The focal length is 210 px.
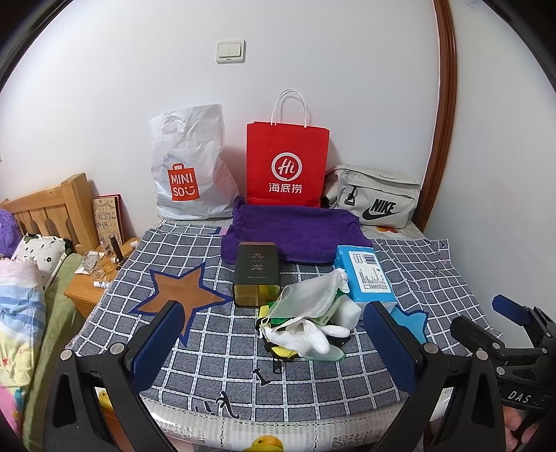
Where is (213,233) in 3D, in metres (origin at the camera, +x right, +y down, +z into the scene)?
(-0.162, -0.022, 0.551)

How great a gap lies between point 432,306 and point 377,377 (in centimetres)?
23.5

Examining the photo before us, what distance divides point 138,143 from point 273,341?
0.769m

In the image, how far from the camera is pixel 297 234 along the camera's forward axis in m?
0.566

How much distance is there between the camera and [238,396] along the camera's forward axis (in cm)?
23.1

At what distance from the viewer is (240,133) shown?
2.025 feet

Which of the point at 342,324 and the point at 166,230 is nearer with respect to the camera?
the point at 342,324

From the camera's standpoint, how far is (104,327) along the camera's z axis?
0.892ft

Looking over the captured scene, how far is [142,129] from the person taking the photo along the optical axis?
0.573m

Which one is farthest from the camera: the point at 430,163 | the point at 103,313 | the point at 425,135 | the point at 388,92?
the point at 430,163

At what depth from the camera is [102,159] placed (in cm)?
60.8

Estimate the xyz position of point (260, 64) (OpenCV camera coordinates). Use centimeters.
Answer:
(-4.4, -54.3, 48.9)

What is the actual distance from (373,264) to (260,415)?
34.1cm

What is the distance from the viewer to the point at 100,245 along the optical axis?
2.399 ft

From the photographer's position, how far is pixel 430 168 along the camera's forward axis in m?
0.660

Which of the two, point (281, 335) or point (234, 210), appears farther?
point (234, 210)

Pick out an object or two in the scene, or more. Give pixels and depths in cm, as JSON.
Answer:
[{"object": "checked cloth", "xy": [215, 347], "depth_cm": 29.5}, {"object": "dark tin", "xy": [257, 274], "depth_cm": 35.3}, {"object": "white glove", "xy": [305, 337], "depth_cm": 25.7}]

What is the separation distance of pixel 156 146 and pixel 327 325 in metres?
0.565
